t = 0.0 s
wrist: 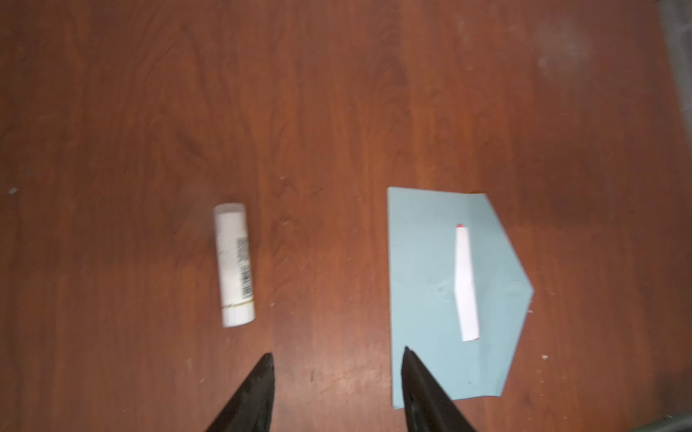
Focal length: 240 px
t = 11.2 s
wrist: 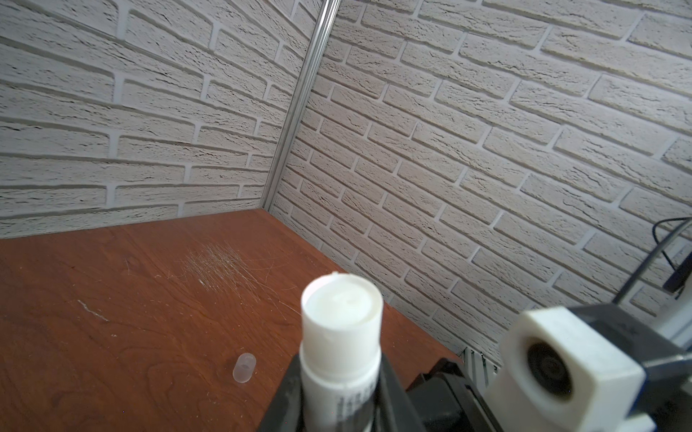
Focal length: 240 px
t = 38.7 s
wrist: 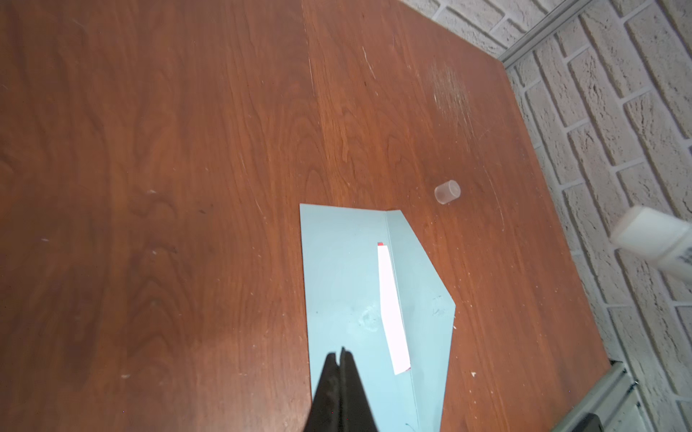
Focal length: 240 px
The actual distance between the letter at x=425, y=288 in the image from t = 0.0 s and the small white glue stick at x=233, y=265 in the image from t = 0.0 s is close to 20 centimetres.
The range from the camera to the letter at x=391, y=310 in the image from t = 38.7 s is 26 centimetres.
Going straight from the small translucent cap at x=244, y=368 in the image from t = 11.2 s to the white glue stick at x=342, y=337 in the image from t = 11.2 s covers 34 centimetres.
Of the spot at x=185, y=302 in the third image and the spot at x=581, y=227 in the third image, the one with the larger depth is the spot at x=581, y=227 in the third image.
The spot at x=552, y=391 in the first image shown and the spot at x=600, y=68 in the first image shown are 51 centimetres apart.
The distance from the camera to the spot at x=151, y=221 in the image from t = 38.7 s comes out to 18 centimetres.
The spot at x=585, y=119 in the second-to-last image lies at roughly 47 centimetres from the camera.
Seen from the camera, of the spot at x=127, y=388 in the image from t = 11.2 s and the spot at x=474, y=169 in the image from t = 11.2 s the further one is the spot at x=474, y=169 in the image from t = 11.2 s.
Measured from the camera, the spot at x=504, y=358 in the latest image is 34 centimetres away.
